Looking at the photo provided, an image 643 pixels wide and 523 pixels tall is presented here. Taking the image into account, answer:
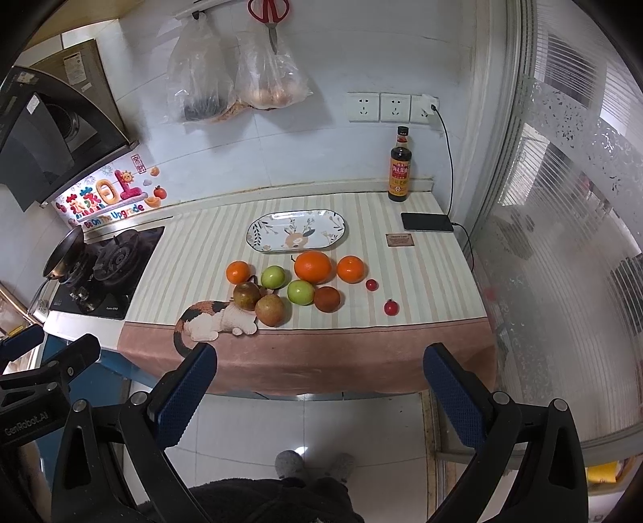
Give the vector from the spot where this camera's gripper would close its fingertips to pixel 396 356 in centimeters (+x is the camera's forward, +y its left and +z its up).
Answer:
(33.1, -15.2, -12.9)

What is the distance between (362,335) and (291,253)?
0.29 m

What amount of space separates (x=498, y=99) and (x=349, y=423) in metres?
1.34

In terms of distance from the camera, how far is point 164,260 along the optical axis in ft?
2.27

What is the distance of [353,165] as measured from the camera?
28.44 inches

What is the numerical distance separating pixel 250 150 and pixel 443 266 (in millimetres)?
641

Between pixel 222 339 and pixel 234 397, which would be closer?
pixel 222 339

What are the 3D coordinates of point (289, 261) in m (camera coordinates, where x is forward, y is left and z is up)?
(0.633, 0.078, 0.029)

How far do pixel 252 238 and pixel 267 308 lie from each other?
0.26 metres

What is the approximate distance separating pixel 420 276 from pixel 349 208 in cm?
30.6

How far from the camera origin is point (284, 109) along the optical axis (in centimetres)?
56.6

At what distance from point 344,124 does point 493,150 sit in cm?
41.7

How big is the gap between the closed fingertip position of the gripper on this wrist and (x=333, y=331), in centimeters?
38.9

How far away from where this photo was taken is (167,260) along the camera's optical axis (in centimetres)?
68.9

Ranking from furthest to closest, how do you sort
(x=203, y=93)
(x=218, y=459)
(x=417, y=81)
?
1. (x=218, y=459)
2. (x=417, y=81)
3. (x=203, y=93)

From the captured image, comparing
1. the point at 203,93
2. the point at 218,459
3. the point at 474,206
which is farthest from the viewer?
the point at 218,459

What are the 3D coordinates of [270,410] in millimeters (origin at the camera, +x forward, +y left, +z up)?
(1084, 248, -683)

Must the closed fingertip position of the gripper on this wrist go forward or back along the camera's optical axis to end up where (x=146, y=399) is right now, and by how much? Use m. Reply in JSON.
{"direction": "back", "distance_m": 0.065}

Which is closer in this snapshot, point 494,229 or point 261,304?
point 261,304

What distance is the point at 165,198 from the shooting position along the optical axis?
2.571ft

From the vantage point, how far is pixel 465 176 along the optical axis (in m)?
0.57

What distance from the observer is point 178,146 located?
622mm

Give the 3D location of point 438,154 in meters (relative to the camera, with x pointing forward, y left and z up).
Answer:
(0.661, -0.377, 0.376)

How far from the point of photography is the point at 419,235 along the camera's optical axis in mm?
649

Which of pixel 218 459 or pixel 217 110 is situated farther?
pixel 218 459

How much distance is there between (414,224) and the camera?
2.180 ft

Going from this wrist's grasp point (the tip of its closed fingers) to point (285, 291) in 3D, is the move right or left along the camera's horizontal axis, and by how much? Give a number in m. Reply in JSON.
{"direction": "left", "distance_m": 0.082}
